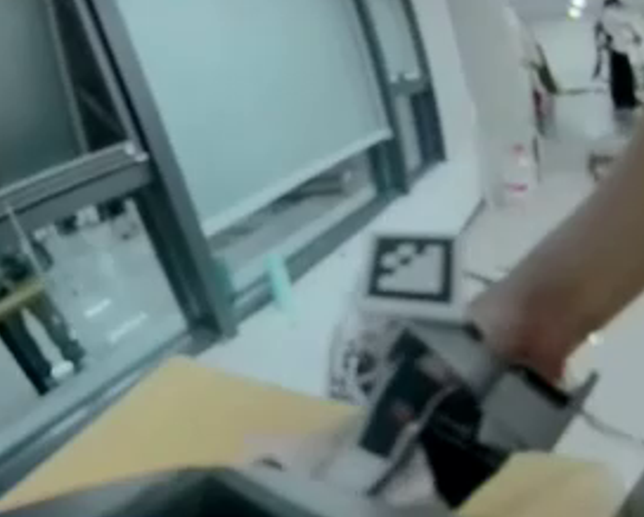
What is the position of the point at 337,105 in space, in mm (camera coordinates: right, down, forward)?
(100, -764, 1786)

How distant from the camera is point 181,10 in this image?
3.502 feet

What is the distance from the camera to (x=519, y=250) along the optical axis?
78.39 inches

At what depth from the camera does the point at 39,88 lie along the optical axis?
842 mm

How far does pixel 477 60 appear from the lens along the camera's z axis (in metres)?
2.403

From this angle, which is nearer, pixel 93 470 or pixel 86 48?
pixel 93 470

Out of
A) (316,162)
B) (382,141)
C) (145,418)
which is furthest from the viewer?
(382,141)

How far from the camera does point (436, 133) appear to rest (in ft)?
8.877

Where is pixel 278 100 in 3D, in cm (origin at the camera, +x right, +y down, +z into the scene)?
(-15.8, -66.4, 145.6)

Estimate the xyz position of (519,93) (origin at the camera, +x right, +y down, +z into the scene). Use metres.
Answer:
(1.385, -1.107, 2.362)

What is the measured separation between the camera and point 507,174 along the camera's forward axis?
2.548m

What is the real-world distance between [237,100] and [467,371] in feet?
4.383

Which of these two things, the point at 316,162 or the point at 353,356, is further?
the point at 316,162

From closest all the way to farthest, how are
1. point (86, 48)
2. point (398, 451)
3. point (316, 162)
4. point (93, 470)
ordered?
point (398, 451) < point (93, 470) < point (86, 48) < point (316, 162)

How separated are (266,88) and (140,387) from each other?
128.6 cm

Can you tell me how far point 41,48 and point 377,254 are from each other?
1.256 metres

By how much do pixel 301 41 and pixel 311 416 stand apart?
1.659m

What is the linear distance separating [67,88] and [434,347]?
128.0 cm

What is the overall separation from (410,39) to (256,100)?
1692 mm

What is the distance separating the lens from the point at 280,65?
1458mm

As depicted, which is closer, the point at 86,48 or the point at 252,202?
the point at 86,48

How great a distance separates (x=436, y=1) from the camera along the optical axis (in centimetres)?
232.0

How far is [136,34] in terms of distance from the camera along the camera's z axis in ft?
3.088
